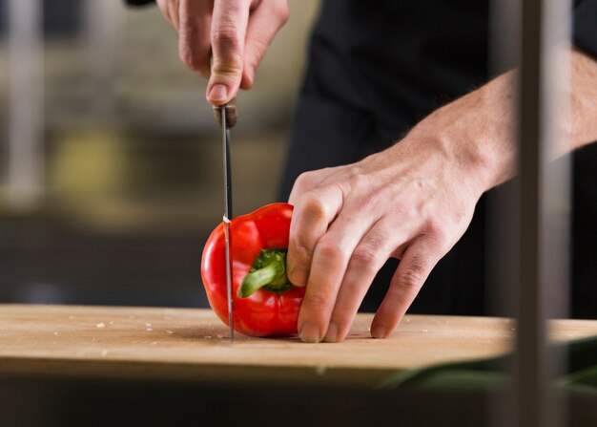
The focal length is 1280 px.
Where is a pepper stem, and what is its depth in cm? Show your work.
Position in the image: (266, 274)
Edges: (239, 296), (285, 257)
Span in the image = √((285 - 239)² + (296 - 257)²) = 60 px
True span ≈ 3.6 cm
Depth = focal length · true span / span in the image = 1280 · 3.6 / 60 = 76.8 cm
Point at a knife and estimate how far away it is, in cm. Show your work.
Position in the image: (226, 124)
Edges: (226, 105), (230, 338)
Span in the image = √((230 - 226)² + (338 - 105)²) = 233 px
True span ≈ 15.1 cm
Depth = focal length · true span / span in the image = 1280 · 15.1 / 233 = 83.0 cm
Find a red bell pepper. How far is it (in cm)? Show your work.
Position in the image: (254, 273)
Edges: (248, 214), (260, 335)
Span in the image = √((260 - 248)² + (335 - 214)²) = 122 px
True span ≈ 7.5 cm
Depth = focal length · true span / span in the image = 1280 · 7.5 / 122 = 78.7 cm
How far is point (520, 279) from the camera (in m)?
0.392
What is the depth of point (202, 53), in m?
0.927
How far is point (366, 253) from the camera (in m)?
0.759
